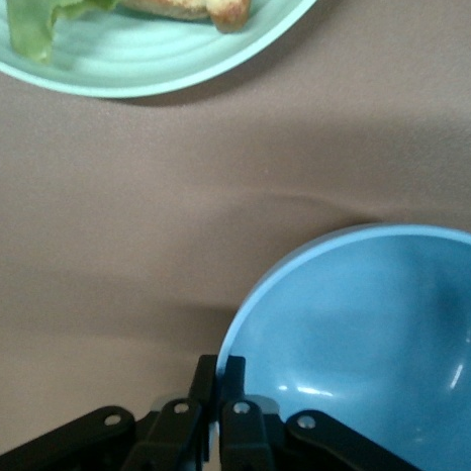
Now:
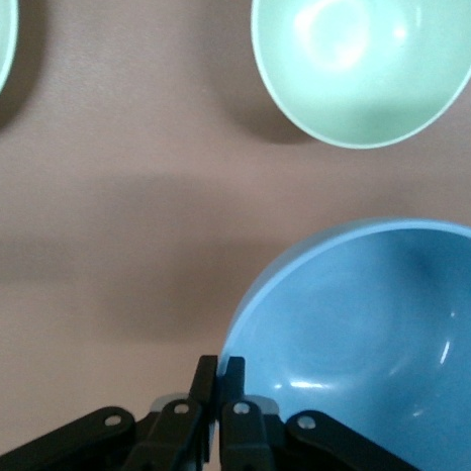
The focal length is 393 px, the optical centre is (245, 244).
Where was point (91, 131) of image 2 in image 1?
[416, 83]
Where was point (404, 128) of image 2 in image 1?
out of view
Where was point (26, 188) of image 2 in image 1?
[286, 168]
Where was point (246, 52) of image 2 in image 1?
out of view
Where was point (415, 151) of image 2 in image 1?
out of view
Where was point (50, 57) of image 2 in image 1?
out of view
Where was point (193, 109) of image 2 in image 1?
out of view
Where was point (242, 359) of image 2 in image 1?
on the gripper
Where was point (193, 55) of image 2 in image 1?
out of view
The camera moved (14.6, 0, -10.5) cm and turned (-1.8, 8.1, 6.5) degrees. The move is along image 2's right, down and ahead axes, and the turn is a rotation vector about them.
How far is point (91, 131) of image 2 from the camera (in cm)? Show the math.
In image 1: (416, 83)
Lens distortion: small
Corrected for the turn = (416, 83) rotated by (1.8, -8.1, -6.5) degrees = (336, 61)
Shift in x = 336 - 91 = 245 px
Pixels from centre = 336 - 245 = 91 px
Depth = (focal length * move right - pixels from centre * move ahead) / shift = (393 * 14.6 - 91 * (-10.5)) / 245 = (5737.8 - (-955.5)) / 245 = 6693.3 / 245 = 27.3 cm
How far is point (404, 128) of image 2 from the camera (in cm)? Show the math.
In image 1: out of view, so can't triangulate
Depth by eye: about 24.1 cm
